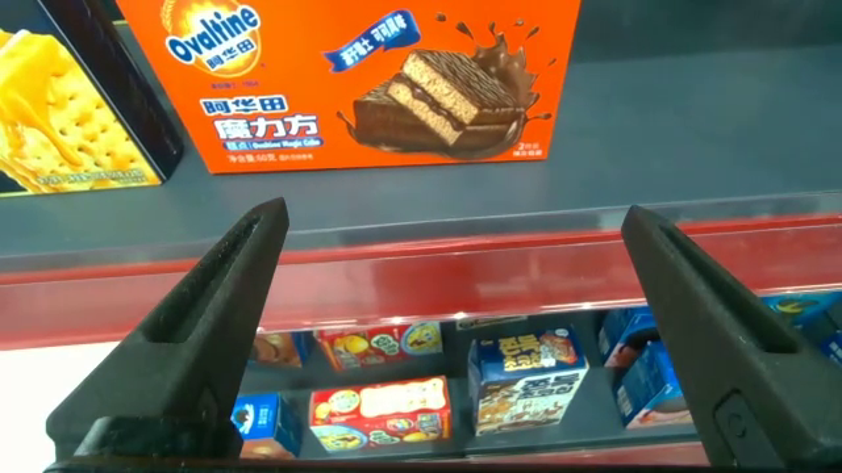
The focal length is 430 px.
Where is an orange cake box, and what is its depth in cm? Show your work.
Location: (384, 414)
Opposite edges: (311, 423), (448, 407)
Apparent size = √((448 - 311)² + (423 - 407)²) = 138 px
Physical size ≈ 13.6 cm
Depth = focal length · physical size / apparent size = 430 · 13.6 / 138 = 42.4 cm
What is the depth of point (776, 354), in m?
0.080
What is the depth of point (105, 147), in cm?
19.4
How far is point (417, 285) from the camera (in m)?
0.186
